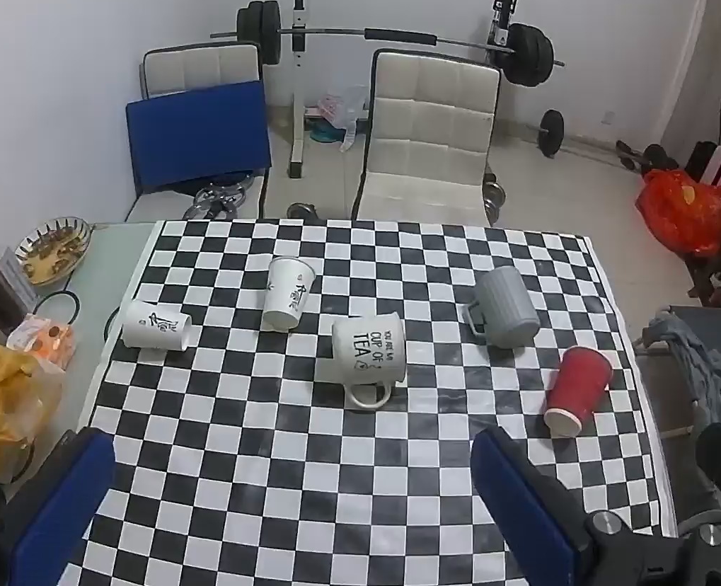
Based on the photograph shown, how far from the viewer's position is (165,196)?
50.89 inches

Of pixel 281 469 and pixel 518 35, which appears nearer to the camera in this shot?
pixel 281 469

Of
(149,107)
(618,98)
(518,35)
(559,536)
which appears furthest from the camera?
(618,98)

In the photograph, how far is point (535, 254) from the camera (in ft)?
2.667

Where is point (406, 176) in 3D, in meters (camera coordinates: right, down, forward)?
(0.162, -0.389, 1.437)

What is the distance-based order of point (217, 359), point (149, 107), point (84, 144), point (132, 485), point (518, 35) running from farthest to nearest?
point (518, 35), point (149, 107), point (84, 144), point (217, 359), point (132, 485)

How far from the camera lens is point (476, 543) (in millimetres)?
474

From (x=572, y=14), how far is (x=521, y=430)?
2484mm

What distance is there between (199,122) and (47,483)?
1.369m

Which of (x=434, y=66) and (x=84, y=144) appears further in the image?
(x=434, y=66)

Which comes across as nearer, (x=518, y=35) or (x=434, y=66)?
(x=434, y=66)

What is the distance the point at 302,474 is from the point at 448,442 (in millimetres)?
200

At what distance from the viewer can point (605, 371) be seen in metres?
0.566

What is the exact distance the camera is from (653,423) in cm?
59.9

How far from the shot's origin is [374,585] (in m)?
0.433

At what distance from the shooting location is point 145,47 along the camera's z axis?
1.192 m

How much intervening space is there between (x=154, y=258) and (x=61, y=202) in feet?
1.280

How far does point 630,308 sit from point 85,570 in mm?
2141

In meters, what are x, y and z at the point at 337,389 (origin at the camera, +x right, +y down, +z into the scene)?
(-0.031, 0.133, 0.596)

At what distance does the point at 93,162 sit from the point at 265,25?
111.2cm

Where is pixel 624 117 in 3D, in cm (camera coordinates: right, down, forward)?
(189.1, -119.9, 246.8)

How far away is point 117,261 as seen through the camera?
0.712 meters

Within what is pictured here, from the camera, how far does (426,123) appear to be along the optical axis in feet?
4.314
